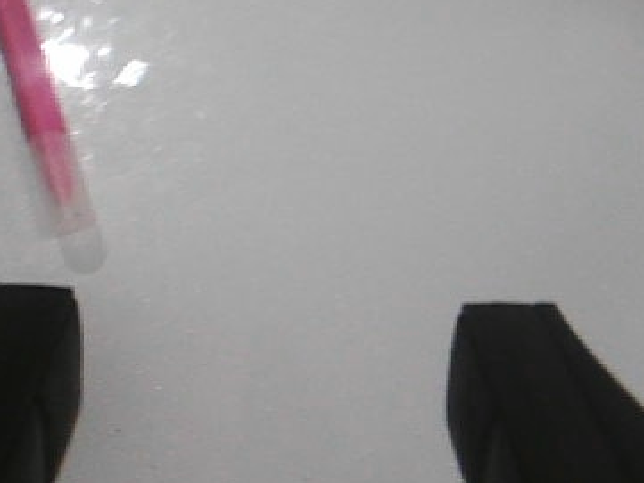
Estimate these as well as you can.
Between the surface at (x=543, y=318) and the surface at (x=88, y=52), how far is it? Around 264 mm
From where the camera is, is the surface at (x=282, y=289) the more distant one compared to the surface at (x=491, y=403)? Yes
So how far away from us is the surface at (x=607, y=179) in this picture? Around 332 mm
